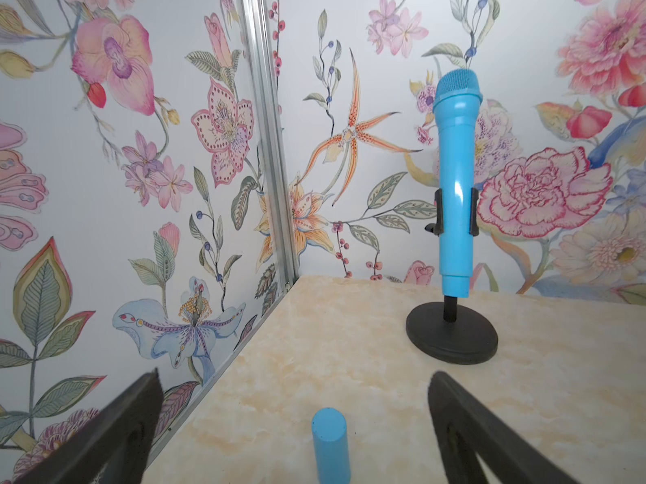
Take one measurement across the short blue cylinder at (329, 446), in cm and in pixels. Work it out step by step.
Physical size: about 2.7 cm
Edges: (314, 447), (347, 445)
Apparent size = sqrt((347 - 314)^2 + (447 - 445)^2) = 33 px
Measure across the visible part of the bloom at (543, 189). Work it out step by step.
Physical size: about 11.5 cm
Edges: (534, 154), (554, 228)
Apparent size = sqrt((554 - 534)^2 + (228 - 154)^2) = 77 px
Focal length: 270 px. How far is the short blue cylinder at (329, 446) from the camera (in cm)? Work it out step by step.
Depth = focal length * physical size / apparent size = 270 * 2.7 / 33 = 22.1 cm
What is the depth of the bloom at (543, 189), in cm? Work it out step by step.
Depth = focal length * physical size / apparent size = 270 * 11.5 / 77 = 40.3 cm
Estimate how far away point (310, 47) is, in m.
0.496
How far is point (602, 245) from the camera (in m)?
0.411
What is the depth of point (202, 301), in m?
0.425
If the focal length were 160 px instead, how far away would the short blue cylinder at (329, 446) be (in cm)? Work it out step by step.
Depth = focal length * physical size / apparent size = 160 * 2.7 / 33 = 13.1 cm
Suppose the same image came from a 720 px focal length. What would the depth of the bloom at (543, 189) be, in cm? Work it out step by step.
Depth = focal length * physical size / apparent size = 720 * 11.5 / 77 = 107.5 cm
